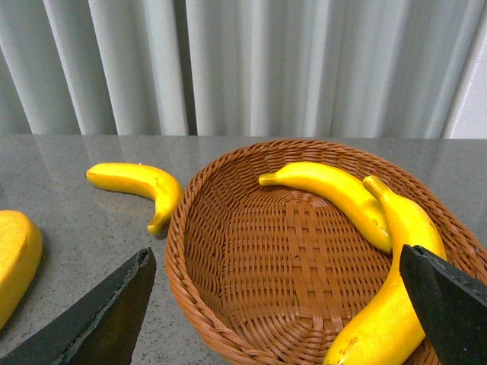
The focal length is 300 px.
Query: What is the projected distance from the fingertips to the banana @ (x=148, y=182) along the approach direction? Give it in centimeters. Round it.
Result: 27cm
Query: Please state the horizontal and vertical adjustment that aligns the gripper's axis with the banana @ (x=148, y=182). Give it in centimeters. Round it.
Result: 13cm left / 12cm down
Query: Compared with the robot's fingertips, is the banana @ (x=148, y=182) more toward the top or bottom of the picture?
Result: top
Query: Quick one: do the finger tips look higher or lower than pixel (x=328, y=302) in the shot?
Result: higher
